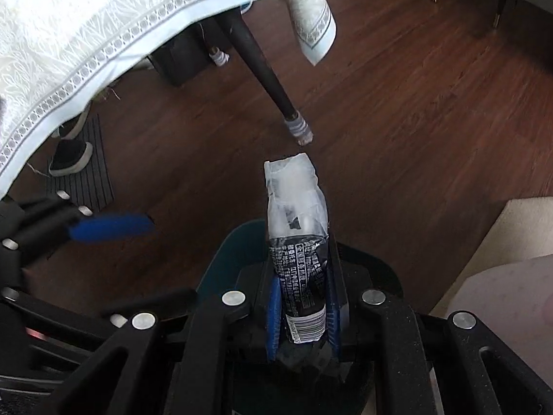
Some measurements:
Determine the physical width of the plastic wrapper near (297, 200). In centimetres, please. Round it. 2
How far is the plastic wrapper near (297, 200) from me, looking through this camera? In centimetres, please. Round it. 10
